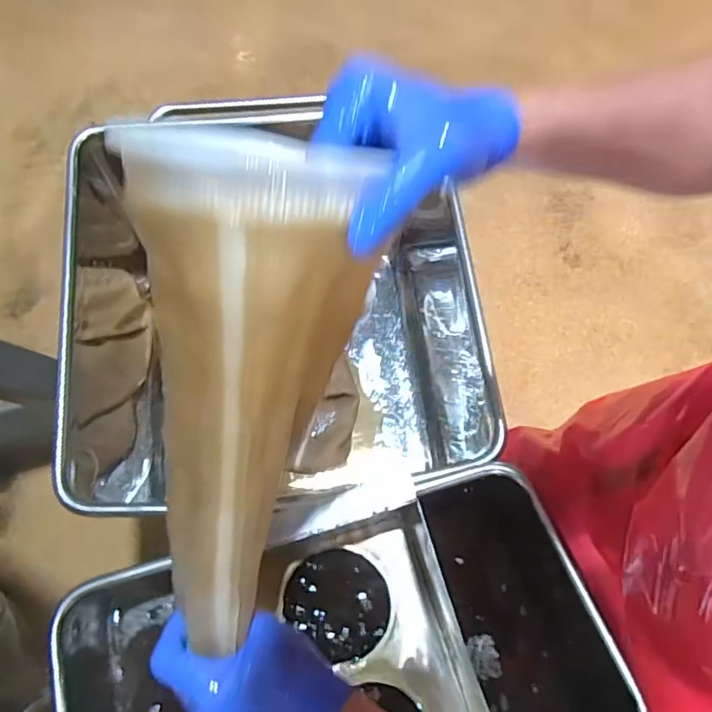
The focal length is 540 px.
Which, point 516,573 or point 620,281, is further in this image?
point 620,281

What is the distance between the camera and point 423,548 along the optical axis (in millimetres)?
911

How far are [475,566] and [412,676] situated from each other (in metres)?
0.201

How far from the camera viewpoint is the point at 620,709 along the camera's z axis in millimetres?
859

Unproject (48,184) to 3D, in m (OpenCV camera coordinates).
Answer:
(-0.998, -0.555, 1.759)

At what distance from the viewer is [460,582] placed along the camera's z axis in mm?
930

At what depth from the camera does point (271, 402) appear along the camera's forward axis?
0.328 metres

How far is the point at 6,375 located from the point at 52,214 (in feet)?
3.028

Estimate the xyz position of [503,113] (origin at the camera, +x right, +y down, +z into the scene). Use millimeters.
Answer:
(86, -141, 315)

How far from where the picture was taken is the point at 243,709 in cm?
38.3

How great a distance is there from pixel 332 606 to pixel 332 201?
78.6cm

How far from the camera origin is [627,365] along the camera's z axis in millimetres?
1784

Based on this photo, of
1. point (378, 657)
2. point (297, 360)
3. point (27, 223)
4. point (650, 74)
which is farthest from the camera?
point (27, 223)

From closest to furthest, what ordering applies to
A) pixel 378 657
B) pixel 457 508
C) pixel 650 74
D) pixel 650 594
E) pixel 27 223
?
pixel 650 74 < pixel 650 594 < pixel 378 657 < pixel 457 508 < pixel 27 223

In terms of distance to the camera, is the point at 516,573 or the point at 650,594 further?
the point at 516,573

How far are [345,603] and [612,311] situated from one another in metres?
1.424

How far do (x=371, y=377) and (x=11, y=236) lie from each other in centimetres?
129.0

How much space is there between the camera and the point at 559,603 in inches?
35.77

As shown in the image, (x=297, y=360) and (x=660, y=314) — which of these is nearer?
(x=297, y=360)

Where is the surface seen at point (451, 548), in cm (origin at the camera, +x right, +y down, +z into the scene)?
(16.6, 33.5, 94.6)

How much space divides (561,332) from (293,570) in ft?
4.153

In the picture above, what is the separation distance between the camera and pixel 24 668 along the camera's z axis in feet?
3.969

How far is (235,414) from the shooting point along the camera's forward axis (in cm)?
31.5
